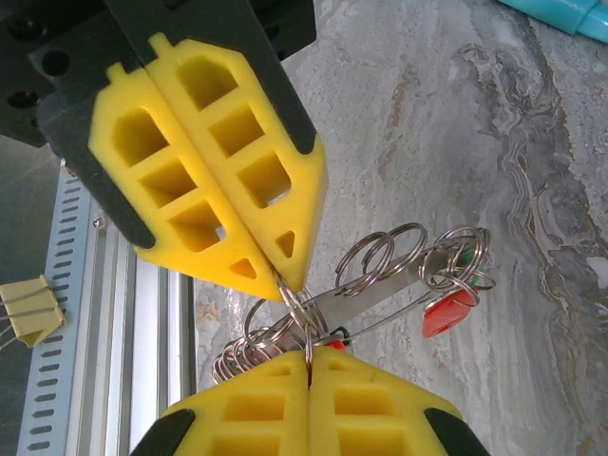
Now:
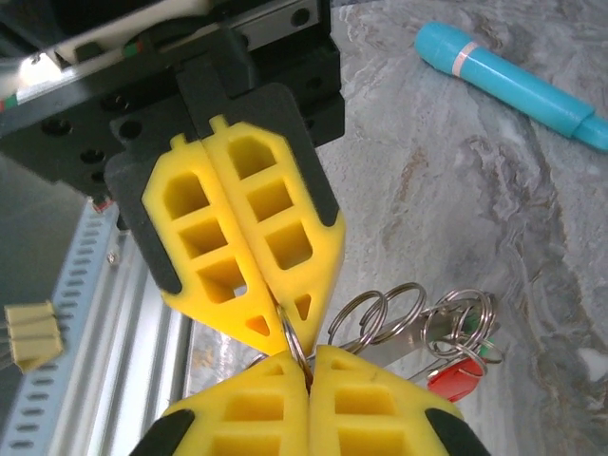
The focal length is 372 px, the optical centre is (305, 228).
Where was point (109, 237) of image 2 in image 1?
[90, 200]
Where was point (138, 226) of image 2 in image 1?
[91, 179]
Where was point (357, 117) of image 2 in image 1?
[338, 38]
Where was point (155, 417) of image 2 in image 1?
[169, 373]
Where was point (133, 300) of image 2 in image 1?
[127, 263]
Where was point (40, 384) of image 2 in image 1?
[48, 355]
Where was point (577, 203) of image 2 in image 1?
[582, 107]
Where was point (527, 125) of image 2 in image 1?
[526, 26]
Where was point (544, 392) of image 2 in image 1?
[554, 305]
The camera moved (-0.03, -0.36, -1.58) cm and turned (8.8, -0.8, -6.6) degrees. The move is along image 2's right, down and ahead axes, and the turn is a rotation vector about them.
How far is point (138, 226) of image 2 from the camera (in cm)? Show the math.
Match in image 1: (91, 179)
Lens distortion: small
Without the rotation = (91, 179) rotated by (-8.8, 0.8, 6.6) degrees = (104, 213)
Disparity in x = 104 - 138 = -34 px
Pixels from centre = 104 - 305 = -201 px
Depth = (focal length * move right - pixels from centre * move ahead) / disparity = (372 * (-0.03) - (-201) * (-1.58)) / (-34) = (-11.16 - 317.58) / (-34) = -328.74 / (-34) = 9.7 cm
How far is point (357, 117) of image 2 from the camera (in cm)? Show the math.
Match in image 1: (338, 38)
Lens distortion: small
Without the rotation = (338, 38) rotated by (-8.8, 0.8, 6.6) degrees = (358, 110)
Disparity in y = 110 - 117 = -7 px, too small to triangulate
Estimated depth: about 41.5 cm
